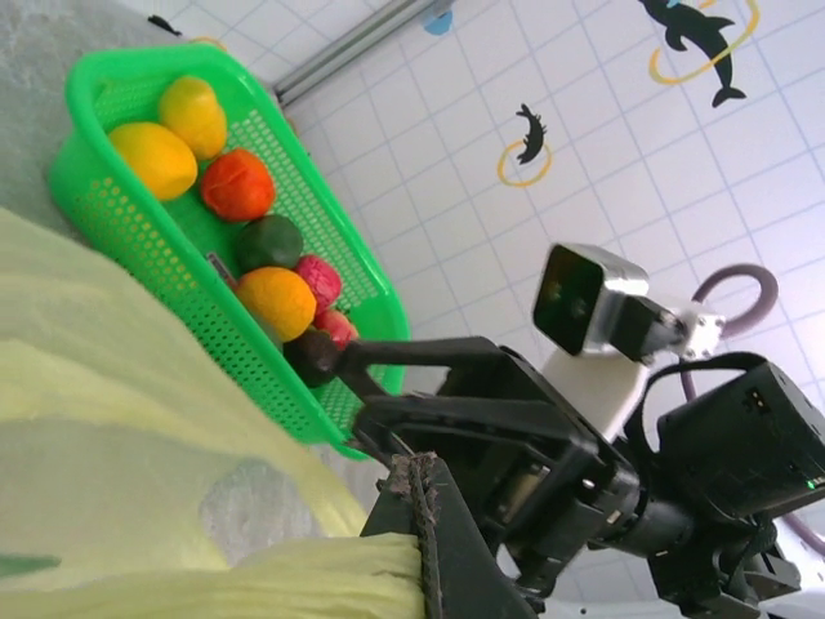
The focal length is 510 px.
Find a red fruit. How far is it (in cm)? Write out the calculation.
Pixel: (316, 271)
Edges: (307, 254), (332, 304)
Size in pixels = √((332 - 307)² + (304 - 254)²) = 56 px
Real size ≈ 6.1 cm
Depth = focal length · real size / size in pixels = 510 · 6.1 / 56 = 55.6 cm
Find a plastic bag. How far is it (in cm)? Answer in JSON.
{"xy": [124, 424], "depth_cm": 32.5}
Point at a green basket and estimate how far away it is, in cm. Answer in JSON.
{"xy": [168, 244], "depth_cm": 34.1}
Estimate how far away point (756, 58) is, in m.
0.64
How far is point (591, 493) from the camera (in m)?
0.19
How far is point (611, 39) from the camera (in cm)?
68.9
